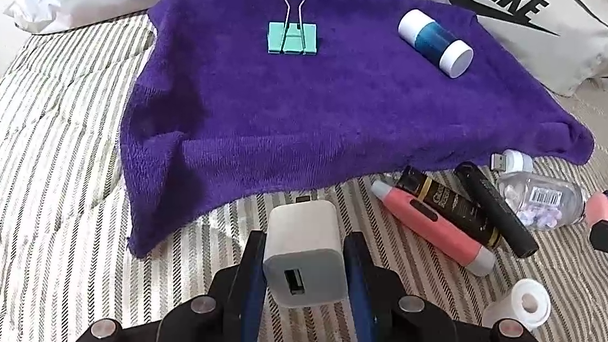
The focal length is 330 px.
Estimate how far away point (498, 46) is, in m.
0.305
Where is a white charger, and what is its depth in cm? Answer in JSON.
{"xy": [304, 257], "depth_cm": 10.0}
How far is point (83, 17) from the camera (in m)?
0.269
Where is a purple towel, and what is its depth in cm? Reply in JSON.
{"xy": [310, 117], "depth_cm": 23.0}
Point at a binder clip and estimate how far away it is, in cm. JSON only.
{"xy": [292, 35], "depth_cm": 27.2}
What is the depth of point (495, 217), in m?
0.180
